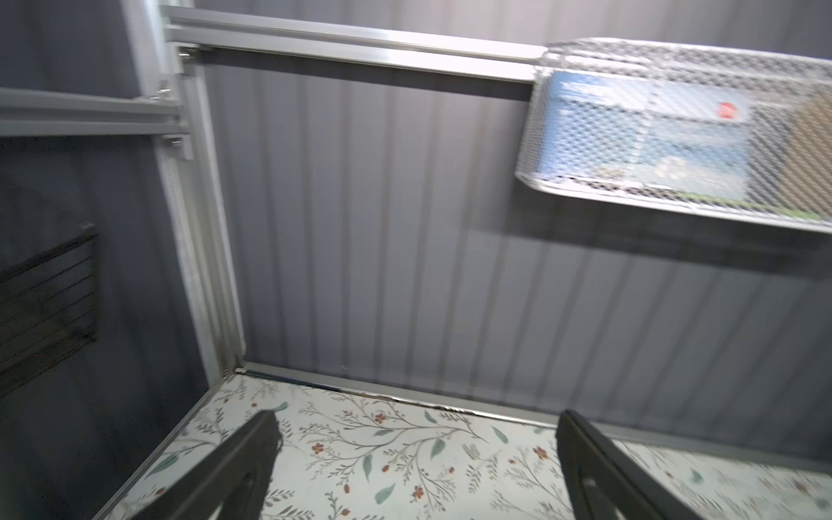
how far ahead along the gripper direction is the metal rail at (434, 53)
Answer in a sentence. To be level with the metal rail at (434, 53), the gripper must still advance 31.1 centimetres.
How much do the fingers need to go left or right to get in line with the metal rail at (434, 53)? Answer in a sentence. To line the gripper up with the metal rail at (434, 53), it needs to move 2.1 centimetres right.
